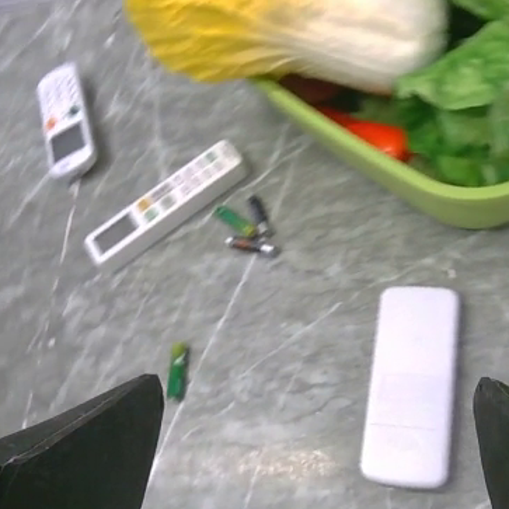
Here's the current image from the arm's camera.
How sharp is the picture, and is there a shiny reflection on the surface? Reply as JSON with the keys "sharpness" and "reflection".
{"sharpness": "somewhat soft", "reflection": true}
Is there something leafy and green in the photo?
Yes, there are green leaves in the container at the upper right.
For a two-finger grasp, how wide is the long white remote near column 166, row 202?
Somewhere near 40 mm.
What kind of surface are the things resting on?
They are on a grey, marble-look surface with pale veins.
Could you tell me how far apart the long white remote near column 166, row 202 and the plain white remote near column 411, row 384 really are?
My estimate is 260 mm.
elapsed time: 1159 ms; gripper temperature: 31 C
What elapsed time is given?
1159 ms
